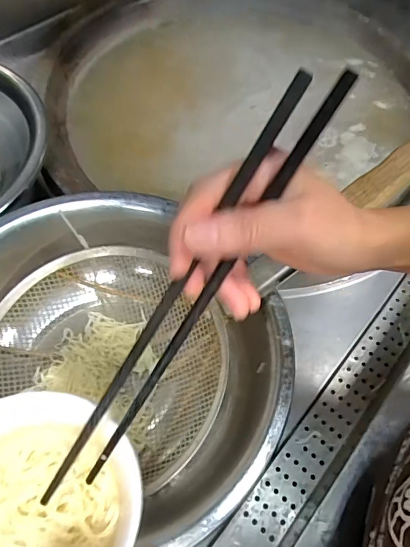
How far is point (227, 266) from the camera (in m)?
0.23
